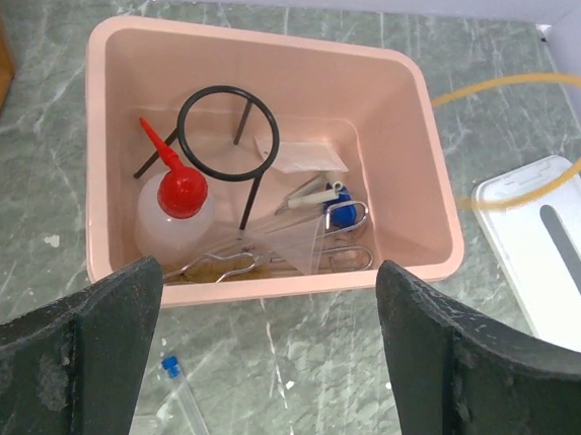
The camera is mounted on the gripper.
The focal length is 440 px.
how much further forward from fingertips to the red-capped squeeze bottle
Answer: 116 mm
How far does the red-capped squeeze bottle sit to either side of the jaws?
Answer: left by 71 mm
Let me know the depth of the pink bin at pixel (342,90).
Answer: 440 mm
How should I move, left or right, to get my gripper in line with the pink bin?
Answer: right
